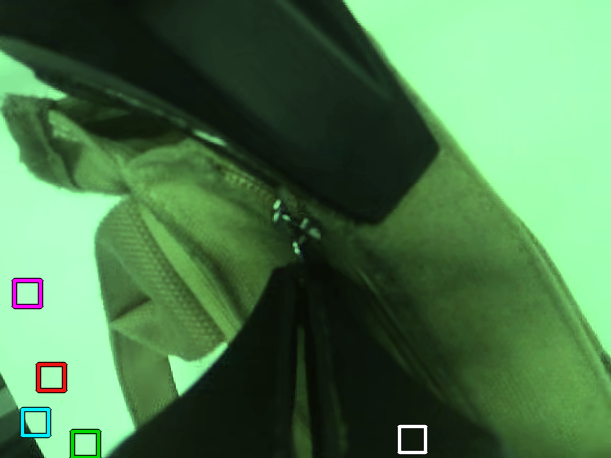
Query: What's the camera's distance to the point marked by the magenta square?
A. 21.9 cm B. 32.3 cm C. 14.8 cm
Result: B
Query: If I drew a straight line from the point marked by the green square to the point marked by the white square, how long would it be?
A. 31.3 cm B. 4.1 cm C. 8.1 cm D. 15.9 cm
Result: A
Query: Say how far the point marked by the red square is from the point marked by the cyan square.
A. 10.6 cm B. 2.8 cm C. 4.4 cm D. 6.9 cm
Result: B
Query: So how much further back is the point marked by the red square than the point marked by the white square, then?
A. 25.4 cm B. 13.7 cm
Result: A
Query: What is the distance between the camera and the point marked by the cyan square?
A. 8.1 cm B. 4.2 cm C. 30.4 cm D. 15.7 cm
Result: C
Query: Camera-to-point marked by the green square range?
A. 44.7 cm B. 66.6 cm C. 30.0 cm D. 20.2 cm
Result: C
